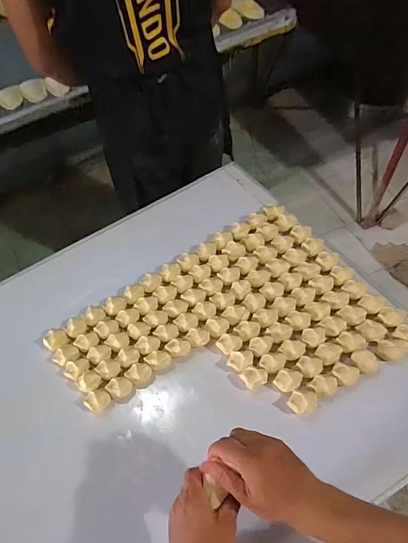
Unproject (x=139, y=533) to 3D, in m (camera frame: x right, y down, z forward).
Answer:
(-0.104, 0.418, 0.524)

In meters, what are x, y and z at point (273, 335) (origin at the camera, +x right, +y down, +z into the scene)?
(0.129, 0.127, 0.702)

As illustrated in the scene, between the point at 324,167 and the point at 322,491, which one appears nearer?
the point at 322,491

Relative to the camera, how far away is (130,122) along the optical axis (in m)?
1.127

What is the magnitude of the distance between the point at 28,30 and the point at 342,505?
107.6cm

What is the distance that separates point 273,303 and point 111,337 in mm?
326

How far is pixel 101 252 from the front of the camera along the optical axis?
3.405ft

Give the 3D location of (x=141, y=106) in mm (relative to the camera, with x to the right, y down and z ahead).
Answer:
(-159, -391, 1097)

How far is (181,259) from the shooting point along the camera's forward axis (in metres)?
0.839

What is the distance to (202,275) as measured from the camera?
817 millimetres

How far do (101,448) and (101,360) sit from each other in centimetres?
17.2

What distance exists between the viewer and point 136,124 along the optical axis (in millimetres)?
1132

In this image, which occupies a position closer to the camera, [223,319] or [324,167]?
[223,319]

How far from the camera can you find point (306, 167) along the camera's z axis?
2480mm

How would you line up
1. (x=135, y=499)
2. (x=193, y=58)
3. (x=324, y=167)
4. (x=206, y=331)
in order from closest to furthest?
1. (x=135, y=499)
2. (x=206, y=331)
3. (x=193, y=58)
4. (x=324, y=167)

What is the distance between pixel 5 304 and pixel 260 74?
2307 mm

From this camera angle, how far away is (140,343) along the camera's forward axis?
0.715 meters

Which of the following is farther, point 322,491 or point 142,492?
point 142,492

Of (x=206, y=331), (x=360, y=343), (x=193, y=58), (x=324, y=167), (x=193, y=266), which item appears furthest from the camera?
(x=324, y=167)

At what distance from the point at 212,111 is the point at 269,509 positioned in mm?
1022

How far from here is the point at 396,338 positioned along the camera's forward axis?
0.671 meters

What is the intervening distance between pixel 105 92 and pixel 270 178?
60.29 inches

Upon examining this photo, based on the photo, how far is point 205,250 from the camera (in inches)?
33.72
